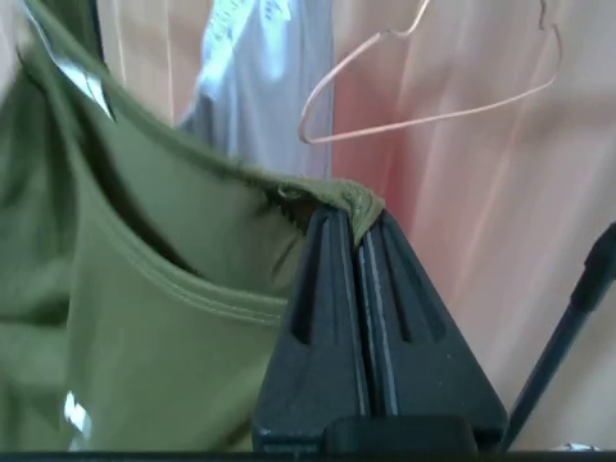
Checking the point at [164, 91] against the point at [489, 306], the one with less depth is the point at [489, 306].
From the look of it, the point at [607, 343] is 0.664 m from the camera.
The distance from the camera to the point at [540, 241] comes out to 0.636 m.
From the lens, the point at [517, 244] is about 0.654 m away.
Comparing how far the point at [488, 270] and the point at [571, 128] are from the camera, the nearer is the point at [571, 128].
